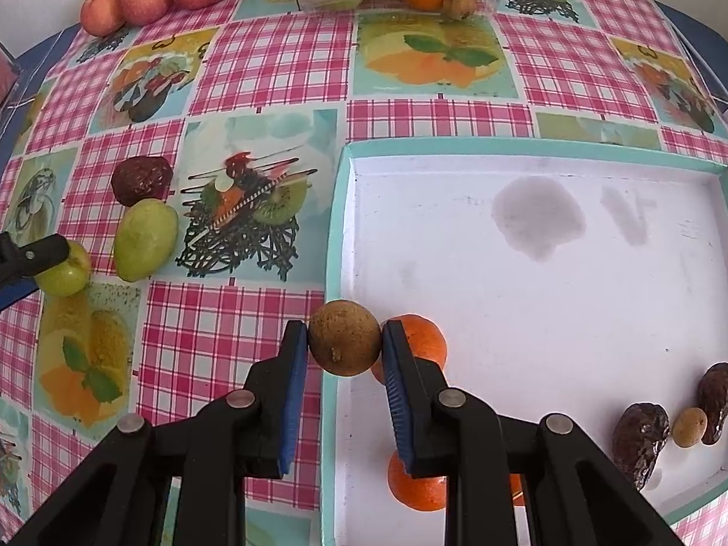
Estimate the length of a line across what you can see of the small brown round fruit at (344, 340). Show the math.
Real size: about 2.6 cm
Endpoints: (344, 299), (344, 375)
Size in pixels = 375 - 299 = 76 px
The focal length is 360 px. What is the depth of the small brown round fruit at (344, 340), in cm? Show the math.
Distance = focal length * real size / size in pixels = 360 * 2.6 / 76 = 12.3 cm
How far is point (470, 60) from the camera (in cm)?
23.0
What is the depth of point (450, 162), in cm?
19.6
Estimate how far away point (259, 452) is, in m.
0.06
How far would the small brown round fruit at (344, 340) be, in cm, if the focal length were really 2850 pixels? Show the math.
Distance = focal length * real size / size in pixels = 2850 * 2.6 / 76 = 97.5 cm
